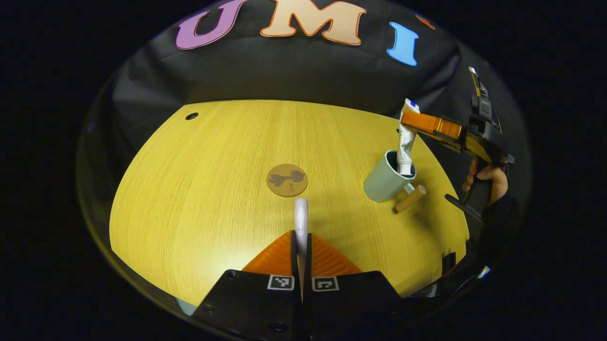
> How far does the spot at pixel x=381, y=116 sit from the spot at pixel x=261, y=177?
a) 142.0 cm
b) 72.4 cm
b
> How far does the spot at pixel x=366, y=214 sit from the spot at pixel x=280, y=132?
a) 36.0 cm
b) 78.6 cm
a
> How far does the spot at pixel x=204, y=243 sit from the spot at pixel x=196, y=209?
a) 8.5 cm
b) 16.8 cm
a
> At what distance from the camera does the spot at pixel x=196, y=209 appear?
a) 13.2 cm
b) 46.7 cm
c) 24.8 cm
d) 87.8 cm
c
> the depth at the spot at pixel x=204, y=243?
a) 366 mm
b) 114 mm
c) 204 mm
c
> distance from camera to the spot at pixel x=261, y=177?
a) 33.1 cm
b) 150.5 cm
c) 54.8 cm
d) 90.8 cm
a
